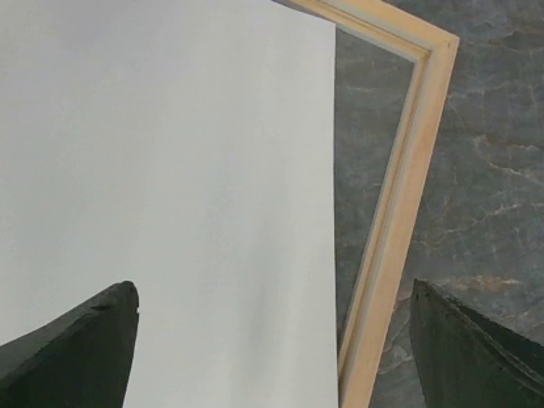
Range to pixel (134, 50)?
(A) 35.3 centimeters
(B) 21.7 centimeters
(A) 35.3 centimeters
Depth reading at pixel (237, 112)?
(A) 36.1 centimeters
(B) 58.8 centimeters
(A) 36.1 centimeters
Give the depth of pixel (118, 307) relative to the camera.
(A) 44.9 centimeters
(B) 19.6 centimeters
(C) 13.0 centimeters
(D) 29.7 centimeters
(C) 13.0 centimeters
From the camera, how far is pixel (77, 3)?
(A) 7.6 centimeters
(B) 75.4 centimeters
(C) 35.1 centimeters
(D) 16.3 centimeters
(C) 35.1 centimeters
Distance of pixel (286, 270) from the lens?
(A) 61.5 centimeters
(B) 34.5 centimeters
(B) 34.5 centimeters
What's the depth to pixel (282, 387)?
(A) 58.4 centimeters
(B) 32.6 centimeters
(B) 32.6 centimeters
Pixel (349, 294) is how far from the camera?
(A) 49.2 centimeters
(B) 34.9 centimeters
(B) 34.9 centimeters
